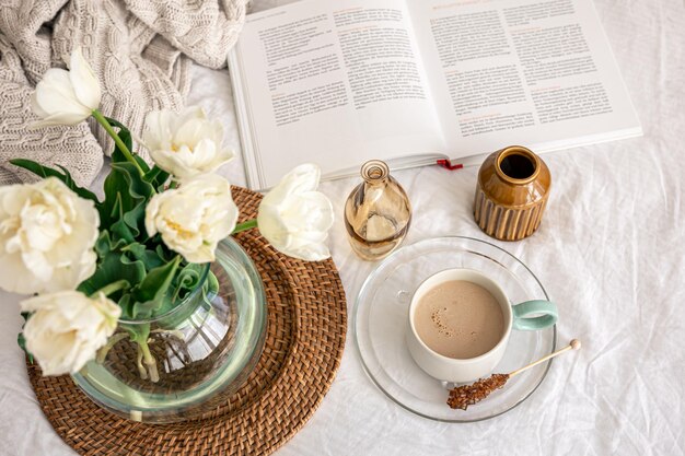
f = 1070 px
1. How about the ribbed ceramic vase at (511,194), does it exceed 0.03 meters across? (yes/no)
yes
2. the glass bottle at (376,212), width
(Unit: metres) Roughly is fine.
0.06 meters
3. The coffee cup at (506,323) width? (Unit: metres) Roughly is fine.
0.13 meters
4. distance camera the glass bottle at (376,212)
(Unit: metres) Roughly is fine.
1.00 meters
